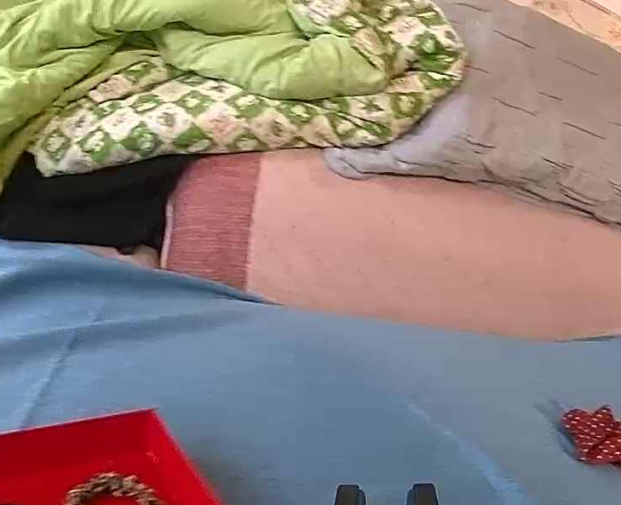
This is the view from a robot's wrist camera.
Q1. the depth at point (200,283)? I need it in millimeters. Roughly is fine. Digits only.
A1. 586

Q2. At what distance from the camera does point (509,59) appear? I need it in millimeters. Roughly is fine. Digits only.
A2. 708

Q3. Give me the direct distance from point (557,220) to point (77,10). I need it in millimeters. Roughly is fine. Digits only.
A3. 721

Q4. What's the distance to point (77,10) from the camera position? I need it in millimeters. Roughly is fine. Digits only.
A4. 559

